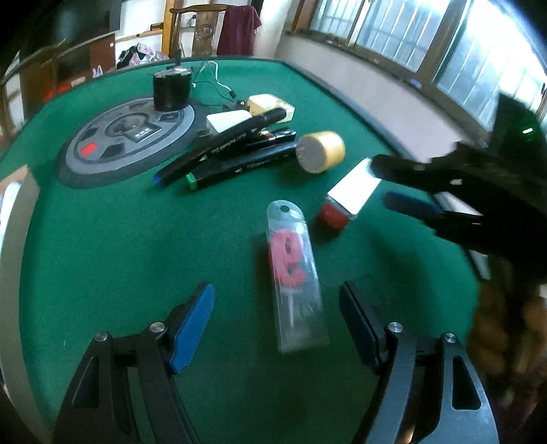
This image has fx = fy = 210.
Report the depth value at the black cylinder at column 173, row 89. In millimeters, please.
205 mm.
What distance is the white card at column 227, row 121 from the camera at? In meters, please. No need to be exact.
0.20 m.
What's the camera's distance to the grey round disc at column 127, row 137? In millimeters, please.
187 mm.
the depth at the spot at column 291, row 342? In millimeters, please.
115 mm.
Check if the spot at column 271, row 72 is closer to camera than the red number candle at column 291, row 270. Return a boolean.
False
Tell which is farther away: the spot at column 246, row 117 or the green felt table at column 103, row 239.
The spot at column 246, row 117.
